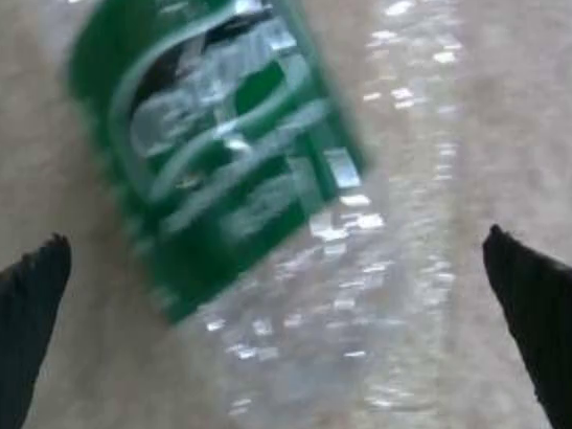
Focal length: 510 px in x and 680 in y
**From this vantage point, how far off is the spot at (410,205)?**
Approx. 19.0 cm

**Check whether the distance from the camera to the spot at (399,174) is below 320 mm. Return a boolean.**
True

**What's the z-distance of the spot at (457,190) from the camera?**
Approx. 20.1 cm

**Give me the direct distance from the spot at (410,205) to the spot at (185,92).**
Approx. 11.5 cm

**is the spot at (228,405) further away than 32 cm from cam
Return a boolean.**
False

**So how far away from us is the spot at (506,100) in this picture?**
Approx. 21.8 cm

